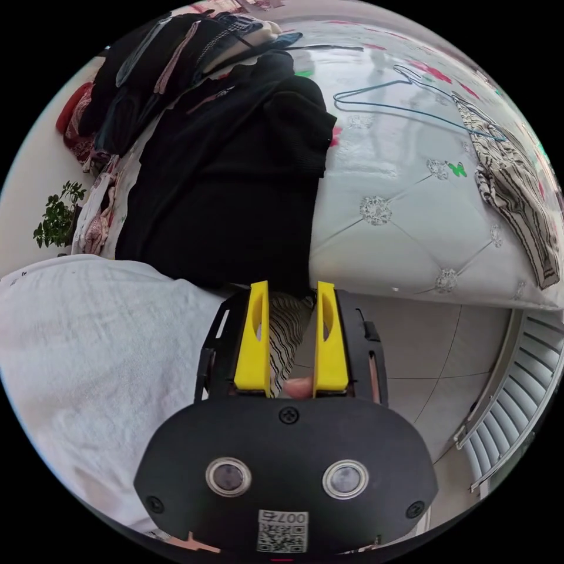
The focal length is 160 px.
In this image, is the point at (378, 163) over 0.34 m away from the camera? -> no
More than 0.6 m between the camera and the point at (175, 195)? -> no
What's the depth of the point at (306, 255) in this frame? -> Somewhere near 0.192 m.
Distance from the point at (357, 163) to the point at (256, 279)? -> Approximately 0.205 m.
how far apart the point at (326, 210) and the point at (175, 195) -> Roughly 0.274 m.
Tell me how far it is between the point at (306, 255) and the point at (363, 253). -> About 0.065 m.
Distance of the point at (326, 210) from the lens? -> The depth is 0.173 m.
